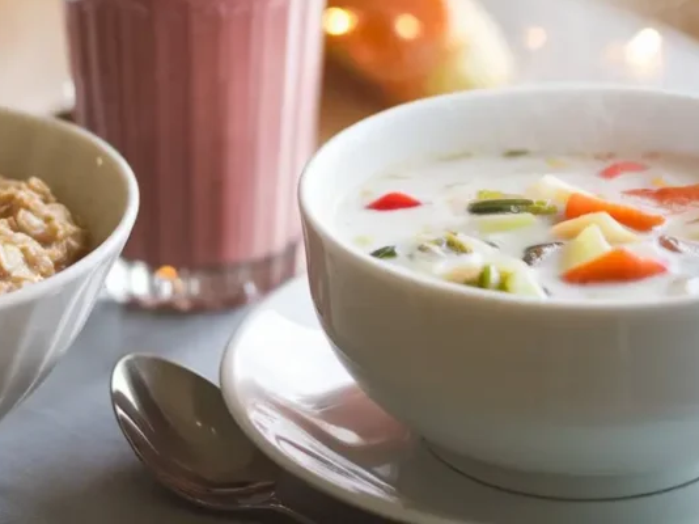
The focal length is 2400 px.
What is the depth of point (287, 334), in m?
0.616
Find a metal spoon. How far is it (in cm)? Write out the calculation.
Location: (193, 438)
Opposite edges: (118, 366), (310, 522)
Size in pixels = sqrt((310 - 118)^2 + (522 - 366)^2) = 247 px
Real size ≈ 6.0 cm
Distance from the camera = focal length * real size / size in pixels = 2400 * 6.0 / 247 = 58.3 cm
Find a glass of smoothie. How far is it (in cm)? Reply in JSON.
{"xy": [200, 15], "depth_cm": 66.0}
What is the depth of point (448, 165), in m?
0.615
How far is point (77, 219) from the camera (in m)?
0.623
